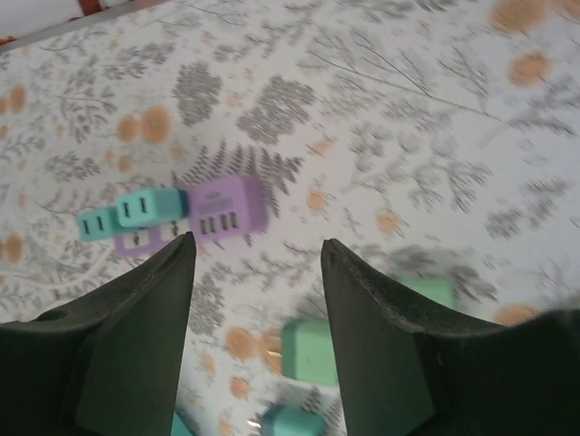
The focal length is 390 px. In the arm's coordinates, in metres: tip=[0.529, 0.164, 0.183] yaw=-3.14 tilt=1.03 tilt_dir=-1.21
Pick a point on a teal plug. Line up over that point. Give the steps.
Teal plug: pixel (151, 206)
Going straight down, the gripper lands at: (373, 233)
Error right in the picture ≈ -0.151 m
Error up in the picture ≈ 0.019 m
Picture right, in the arm's axes = (cos(yaw), sin(yaw)) = (cos(-3.14), sin(-3.14)) = (-1.000, -0.002)
Picture up, in the arm's axes = (-sin(yaw), cos(yaw)) = (0.002, -1.000)
Move = error right × picture right + error up × picture up = -0.151 × (-1.000, -0.002) + 0.019 × (0.002, -1.000) = (0.151, -0.019) m
Goal = tip + move = (0.529, 0.164) + (0.151, -0.019) = (0.680, 0.145) m
Length of the move = √(0.151² + (-0.019)²) = 0.152 m
Lined up to begin with (within 0.02 m)? 0.152 ≥ 0.02, so no
